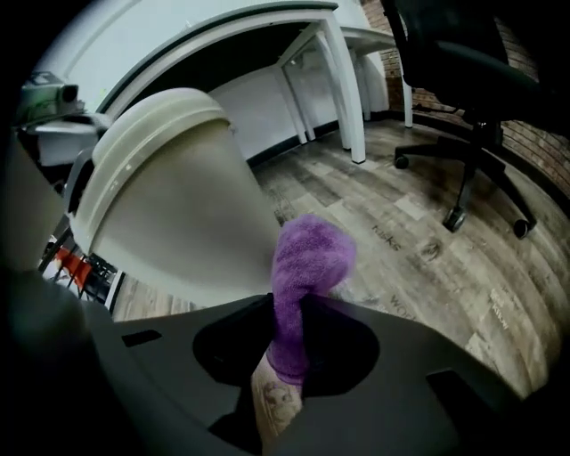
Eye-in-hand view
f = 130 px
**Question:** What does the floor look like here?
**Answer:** It is a greyish-brown wood-plank floor with some printed lettering on it.

**Question:** Compare the depth of the surface at column 330, row 163 and the surface at column 366, row 129; which is closer to the camera? Tell me briefly.
**Answer:** Should be the surface at column 330, row 163.

**Question:** What depth would a depth sensor at the camera report for the purple cloth located at column 303, row 268? Answer in a sentence.
**Answer:** I'd estimate 9.8 cm.

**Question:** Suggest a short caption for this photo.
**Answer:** Gripper holding a cloth beside a bin

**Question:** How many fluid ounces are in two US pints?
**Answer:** 32 fluid ounces

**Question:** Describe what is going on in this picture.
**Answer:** A dark gripper is holding a fuzzy purple cloth, with a large pale bucket-like container next to it. Behind them are a white-legged table and a black office chair on wheels. The floor has a wood-plank look, and part of the wall at the right has a brick pattern.

